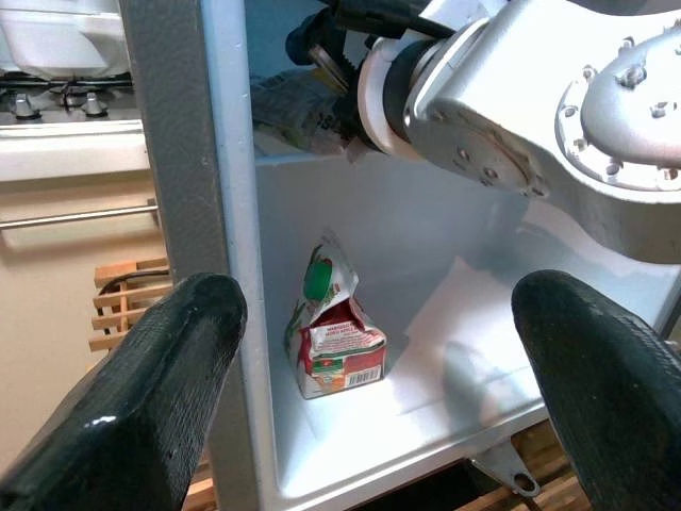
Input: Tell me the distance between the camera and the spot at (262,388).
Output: about 8.7 inches
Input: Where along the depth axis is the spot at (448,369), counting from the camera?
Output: about 14.0 inches
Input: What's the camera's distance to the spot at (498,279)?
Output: about 18.4 inches
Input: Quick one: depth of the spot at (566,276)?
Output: about 3.5 inches
